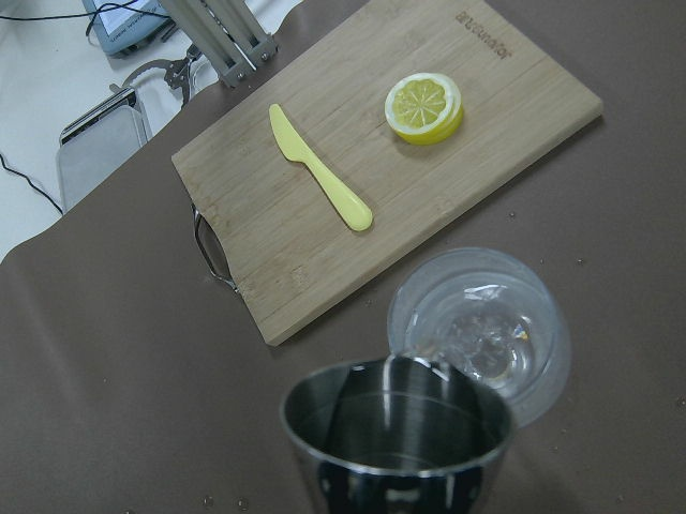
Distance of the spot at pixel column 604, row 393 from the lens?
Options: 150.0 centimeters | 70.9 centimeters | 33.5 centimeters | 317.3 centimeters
33.5 centimeters

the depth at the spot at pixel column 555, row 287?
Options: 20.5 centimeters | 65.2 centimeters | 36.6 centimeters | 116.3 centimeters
36.6 centimeters

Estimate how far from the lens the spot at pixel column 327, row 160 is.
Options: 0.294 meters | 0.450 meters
0.450 meters

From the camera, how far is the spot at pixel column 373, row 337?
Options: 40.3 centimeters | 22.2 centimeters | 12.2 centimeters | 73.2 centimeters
40.3 centimeters

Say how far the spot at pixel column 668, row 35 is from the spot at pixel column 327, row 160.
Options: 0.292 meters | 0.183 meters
0.292 meters

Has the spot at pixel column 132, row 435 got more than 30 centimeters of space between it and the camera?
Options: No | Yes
Yes

